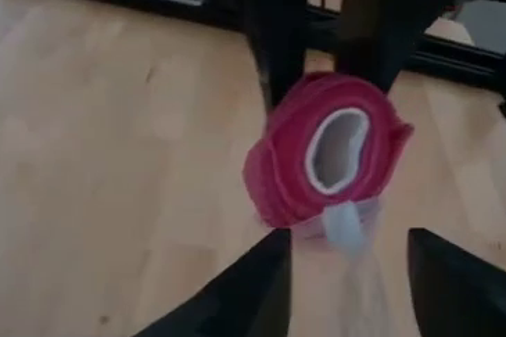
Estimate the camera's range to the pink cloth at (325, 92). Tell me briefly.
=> The camera is separated from the pink cloth at (325, 92) by 13 centimetres.
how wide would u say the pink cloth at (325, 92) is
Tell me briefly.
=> A gripper closing on the pink cloth at (325, 92) needs an opening of about 5 centimetres.
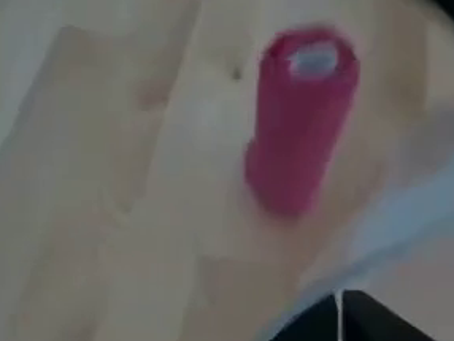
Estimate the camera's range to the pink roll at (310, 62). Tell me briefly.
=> The camera is separated from the pink roll at (310, 62) by 22 centimetres.
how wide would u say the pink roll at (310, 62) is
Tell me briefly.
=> A gripper closing on the pink roll at (310, 62) needs an opening of about 4 centimetres.
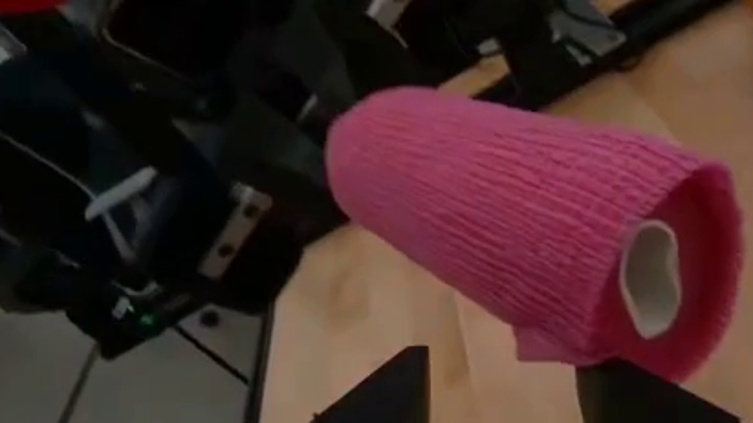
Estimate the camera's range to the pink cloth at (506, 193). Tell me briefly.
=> The camera is separated from the pink cloth at (506, 193) by 10 centimetres.
